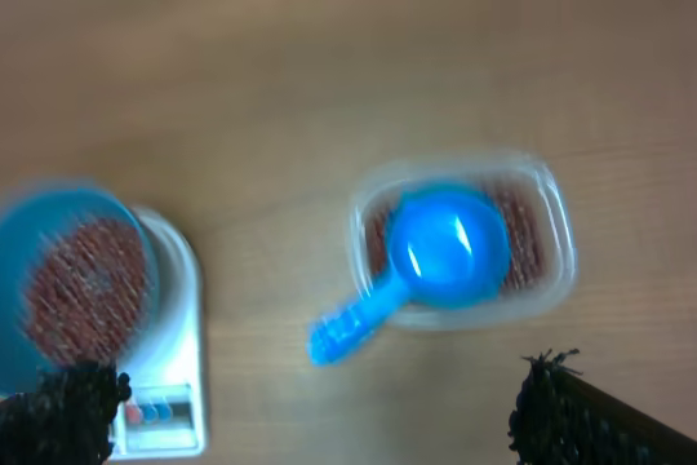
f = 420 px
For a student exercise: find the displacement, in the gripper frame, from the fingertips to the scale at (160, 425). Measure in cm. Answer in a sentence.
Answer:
To bring the fingertips to the scale, the gripper must move 14.3 cm left, 23.7 cm down and 18.9 cm forward.
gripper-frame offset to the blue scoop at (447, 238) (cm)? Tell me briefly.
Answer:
You'd move 9.1 cm right, 6.2 cm down and 20.6 cm forward.
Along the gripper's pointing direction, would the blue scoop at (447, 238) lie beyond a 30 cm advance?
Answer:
No
